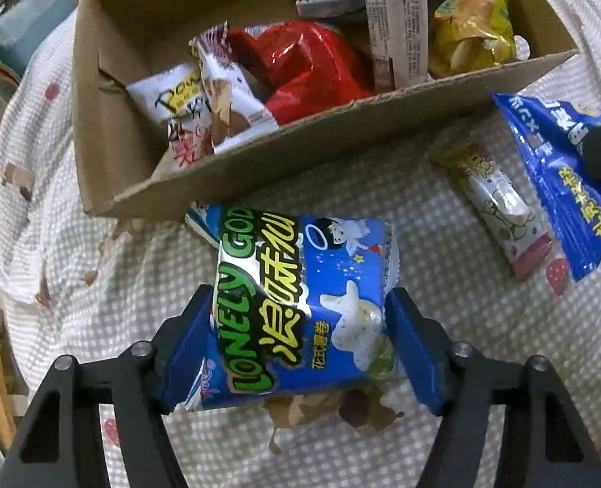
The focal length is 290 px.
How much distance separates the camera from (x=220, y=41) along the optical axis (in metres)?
0.118

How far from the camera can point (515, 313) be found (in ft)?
0.406

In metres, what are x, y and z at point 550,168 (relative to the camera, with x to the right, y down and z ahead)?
(0.083, -0.022, 0.068)

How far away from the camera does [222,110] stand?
0.108m

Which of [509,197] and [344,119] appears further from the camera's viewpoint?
[509,197]

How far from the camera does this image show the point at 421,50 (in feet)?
0.409

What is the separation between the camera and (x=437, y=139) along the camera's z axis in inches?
6.29

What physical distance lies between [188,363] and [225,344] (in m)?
0.017

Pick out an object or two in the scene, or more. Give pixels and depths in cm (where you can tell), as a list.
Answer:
- cardboard box (346, 139)
- Lonely God bag (299, 300): 10.0 cm
- small pink-ended packet (495, 206): 13.6 cm
- bed (523, 321): 12.1 cm

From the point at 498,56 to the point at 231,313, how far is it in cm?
16.5

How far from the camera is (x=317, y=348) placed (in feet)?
0.325

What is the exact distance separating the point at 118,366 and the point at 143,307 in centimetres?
10.3

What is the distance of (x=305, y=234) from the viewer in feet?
0.371

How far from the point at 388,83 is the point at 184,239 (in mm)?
158

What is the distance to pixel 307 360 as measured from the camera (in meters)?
0.099

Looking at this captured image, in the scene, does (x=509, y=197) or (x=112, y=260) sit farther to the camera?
(x=112, y=260)

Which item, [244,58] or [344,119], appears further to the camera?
[244,58]

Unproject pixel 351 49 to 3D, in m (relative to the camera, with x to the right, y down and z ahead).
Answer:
(0.030, -0.110, 0.138)
